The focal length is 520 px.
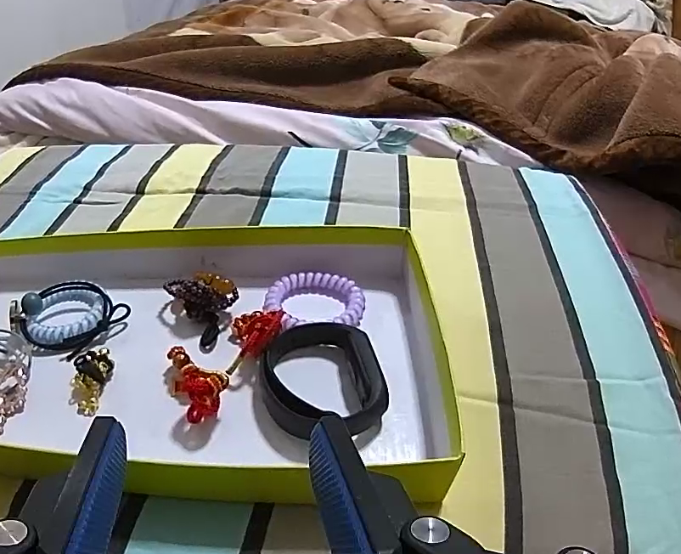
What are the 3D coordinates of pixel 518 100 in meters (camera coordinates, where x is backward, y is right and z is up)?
(-0.634, 0.243, 0.227)

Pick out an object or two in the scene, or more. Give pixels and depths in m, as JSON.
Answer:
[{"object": "bed", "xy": [303, 71], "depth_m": 0.756}, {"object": "green-rimmed tray", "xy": [430, 326], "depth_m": 0.246}]

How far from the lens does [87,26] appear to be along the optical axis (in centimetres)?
154.6

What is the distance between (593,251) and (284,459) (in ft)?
0.850

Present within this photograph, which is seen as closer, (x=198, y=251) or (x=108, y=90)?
(x=198, y=251)

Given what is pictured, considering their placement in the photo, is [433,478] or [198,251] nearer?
[433,478]

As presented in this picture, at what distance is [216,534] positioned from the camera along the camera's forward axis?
0.594ft

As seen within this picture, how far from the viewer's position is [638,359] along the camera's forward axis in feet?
0.847

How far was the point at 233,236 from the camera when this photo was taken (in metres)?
0.294

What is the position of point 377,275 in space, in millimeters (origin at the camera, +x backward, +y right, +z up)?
(-305, 22, 1)

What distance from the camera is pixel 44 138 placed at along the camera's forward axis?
0.651 m

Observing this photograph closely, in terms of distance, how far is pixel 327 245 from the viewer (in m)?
0.298

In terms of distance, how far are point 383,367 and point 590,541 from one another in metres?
0.132

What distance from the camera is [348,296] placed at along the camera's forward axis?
288 mm

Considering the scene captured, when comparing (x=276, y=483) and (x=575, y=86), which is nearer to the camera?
(x=276, y=483)

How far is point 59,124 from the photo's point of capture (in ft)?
2.077

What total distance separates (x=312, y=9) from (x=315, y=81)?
1.996 ft

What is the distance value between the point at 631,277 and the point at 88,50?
82.8 cm
